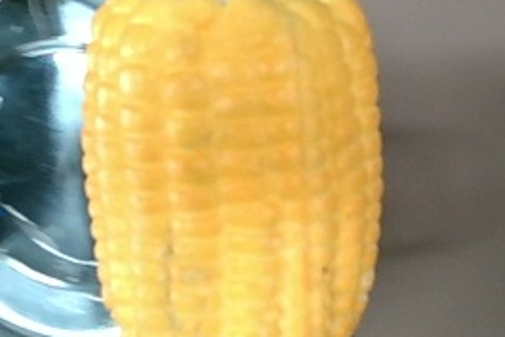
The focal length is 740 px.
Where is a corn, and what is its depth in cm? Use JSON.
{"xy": [233, 113], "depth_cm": 10.4}
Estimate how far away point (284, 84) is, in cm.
10.6
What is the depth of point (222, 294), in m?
0.11
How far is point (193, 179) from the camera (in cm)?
10.5
